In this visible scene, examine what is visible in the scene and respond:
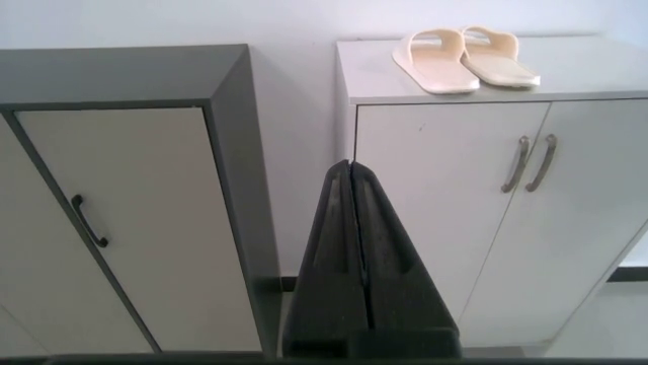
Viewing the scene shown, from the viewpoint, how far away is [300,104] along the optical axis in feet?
2.609

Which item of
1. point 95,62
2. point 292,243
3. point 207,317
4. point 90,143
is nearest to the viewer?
point 90,143

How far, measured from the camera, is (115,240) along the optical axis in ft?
1.991

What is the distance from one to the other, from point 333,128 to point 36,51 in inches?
25.20

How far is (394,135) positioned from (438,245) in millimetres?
281

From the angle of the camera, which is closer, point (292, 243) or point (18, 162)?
point (18, 162)

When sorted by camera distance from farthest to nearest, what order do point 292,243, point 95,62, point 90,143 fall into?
point 292,243
point 95,62
point 90,143

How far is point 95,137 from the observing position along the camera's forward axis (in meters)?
0.475

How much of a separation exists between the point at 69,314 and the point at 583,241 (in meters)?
1.135

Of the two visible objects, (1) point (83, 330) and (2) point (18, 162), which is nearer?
(2) point (18, 162)

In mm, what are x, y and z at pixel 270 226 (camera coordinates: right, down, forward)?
(-151, 116, 978)

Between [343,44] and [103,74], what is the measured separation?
0.451 metres

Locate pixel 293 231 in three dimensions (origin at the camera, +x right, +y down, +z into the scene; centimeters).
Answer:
(-9.2, 14.2, 105.7)

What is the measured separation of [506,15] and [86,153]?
2.778 ft

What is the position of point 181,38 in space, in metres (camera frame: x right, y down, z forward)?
(-0.292, -0.310, 0.687)

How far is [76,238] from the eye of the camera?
1.965 feet

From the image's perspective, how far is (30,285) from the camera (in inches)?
27.06

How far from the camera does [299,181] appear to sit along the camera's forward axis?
937 mm

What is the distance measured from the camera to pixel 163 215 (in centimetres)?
56.8

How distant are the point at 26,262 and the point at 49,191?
220 millimetres

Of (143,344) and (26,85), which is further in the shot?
(143,344)

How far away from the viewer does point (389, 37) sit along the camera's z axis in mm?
717

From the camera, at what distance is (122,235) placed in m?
0.598
